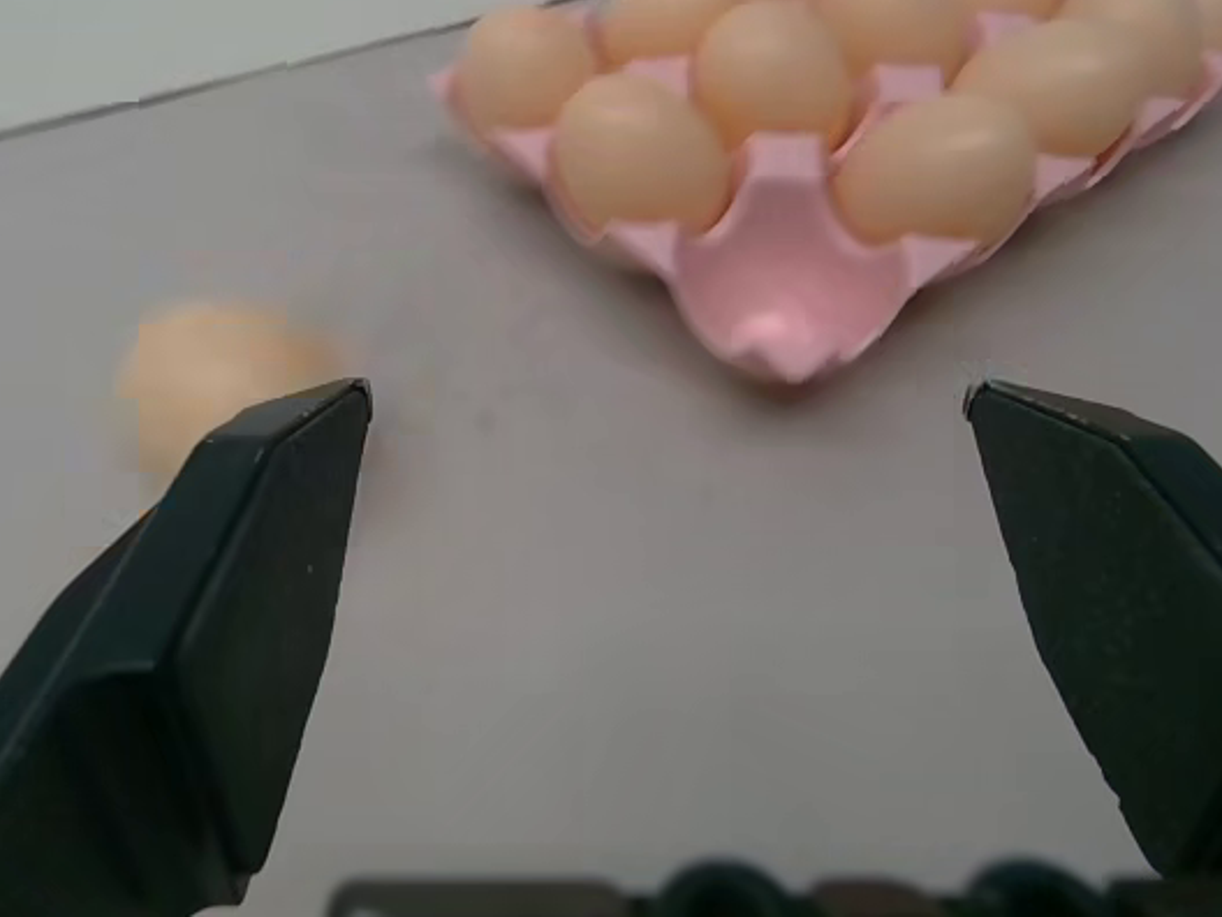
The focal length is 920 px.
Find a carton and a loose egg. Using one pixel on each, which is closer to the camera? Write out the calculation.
Carton: at (794, 295), depth ≈ 20.9 cm
Loose egg: at (214, 373), depth ≈ 16.3 cm
Compare the depths: 16.3 < 20.9
Closer to the camera: loose egg
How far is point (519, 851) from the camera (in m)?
0.136
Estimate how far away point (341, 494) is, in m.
0.091
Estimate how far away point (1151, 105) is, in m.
0.230
